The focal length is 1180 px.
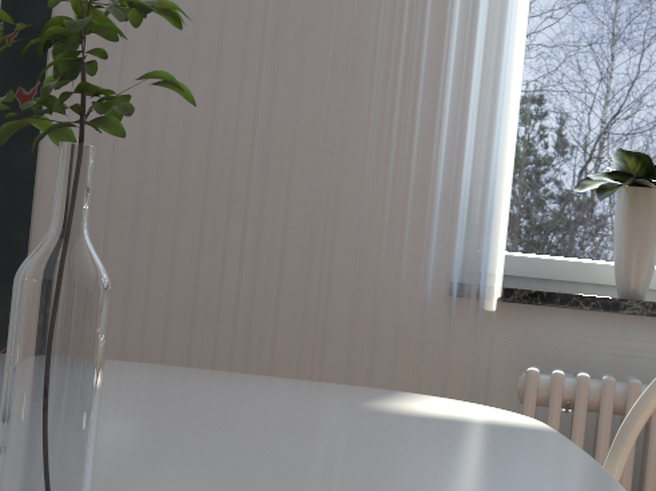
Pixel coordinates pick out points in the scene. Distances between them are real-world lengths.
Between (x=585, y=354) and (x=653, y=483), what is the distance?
0.35m

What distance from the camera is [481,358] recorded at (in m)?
2.42

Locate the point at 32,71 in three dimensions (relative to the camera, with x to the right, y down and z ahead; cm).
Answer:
(-66, -39, 275)

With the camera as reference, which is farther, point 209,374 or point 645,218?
point 645,218

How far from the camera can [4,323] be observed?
8.95 ft

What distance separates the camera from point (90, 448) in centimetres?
59

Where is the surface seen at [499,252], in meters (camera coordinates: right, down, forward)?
(0.35, 0.01, 2.42)

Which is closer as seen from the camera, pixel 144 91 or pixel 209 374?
pixel 209 374

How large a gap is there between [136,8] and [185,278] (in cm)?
195

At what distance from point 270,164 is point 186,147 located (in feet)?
0.61

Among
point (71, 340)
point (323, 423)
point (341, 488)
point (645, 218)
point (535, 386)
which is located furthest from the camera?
point (645, 218)

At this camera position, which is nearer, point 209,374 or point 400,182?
point 209,374

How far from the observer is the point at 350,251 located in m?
2.50

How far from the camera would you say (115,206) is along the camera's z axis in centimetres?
259

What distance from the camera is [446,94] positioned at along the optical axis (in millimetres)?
2483

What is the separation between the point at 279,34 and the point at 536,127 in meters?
0.65

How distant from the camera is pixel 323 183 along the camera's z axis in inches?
98.4

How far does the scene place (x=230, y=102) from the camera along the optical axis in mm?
2570

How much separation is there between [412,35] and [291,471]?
179 cm

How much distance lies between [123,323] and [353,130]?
2.11 feet

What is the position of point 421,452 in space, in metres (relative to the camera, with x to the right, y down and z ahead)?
(0.08, 0.17, 0.95)

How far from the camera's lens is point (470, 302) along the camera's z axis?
2438 millimetres

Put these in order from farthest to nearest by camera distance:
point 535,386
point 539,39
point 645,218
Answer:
point 539,39 → point 645,218 → point 535,386
